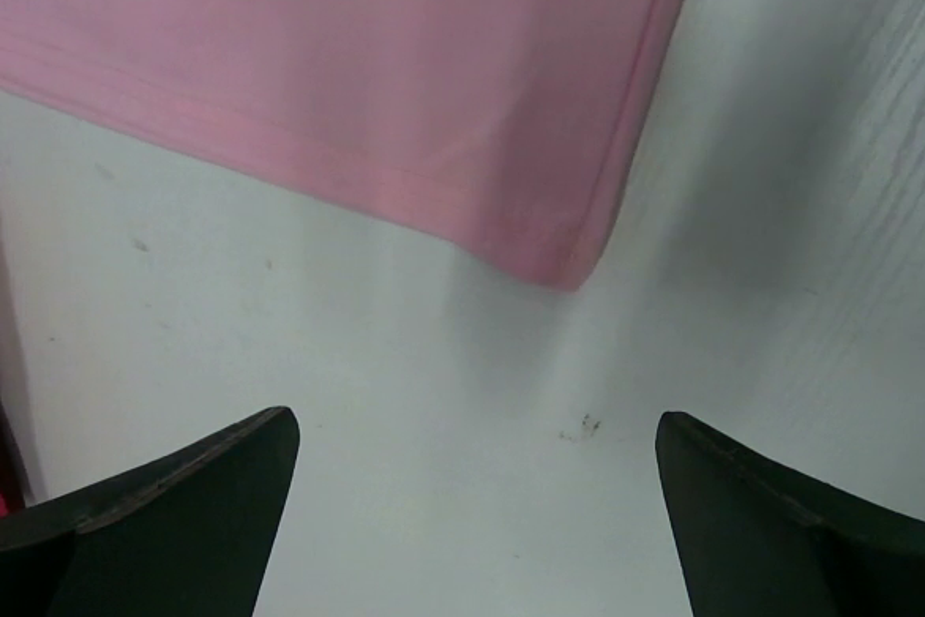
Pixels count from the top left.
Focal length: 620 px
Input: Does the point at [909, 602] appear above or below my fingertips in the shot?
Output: below
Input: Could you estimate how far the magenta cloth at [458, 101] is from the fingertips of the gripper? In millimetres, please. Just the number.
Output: 89
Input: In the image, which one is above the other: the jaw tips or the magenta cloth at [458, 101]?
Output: the magenta cloth at [458, 101]
